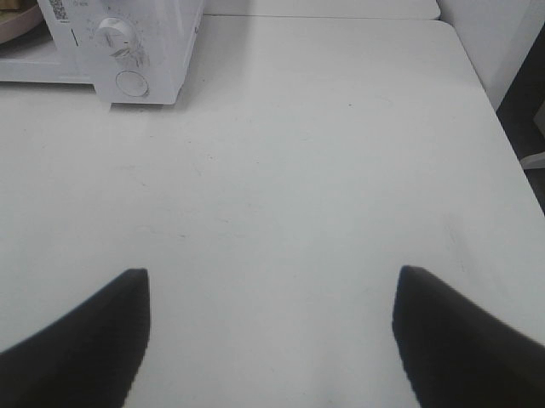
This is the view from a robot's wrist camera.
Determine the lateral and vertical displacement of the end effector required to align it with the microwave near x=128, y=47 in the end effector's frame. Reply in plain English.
About 14.2 centimeters to the left and 5.0 centimeters up.

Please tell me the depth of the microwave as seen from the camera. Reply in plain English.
That's 44.5 centimeters.

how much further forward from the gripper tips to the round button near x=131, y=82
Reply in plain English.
About 41.0 centimeters.

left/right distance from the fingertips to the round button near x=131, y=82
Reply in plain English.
Close to 15.5 centimeters to the left.

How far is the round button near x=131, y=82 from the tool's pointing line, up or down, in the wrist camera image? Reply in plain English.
Approximately 0.9 centimeters up.

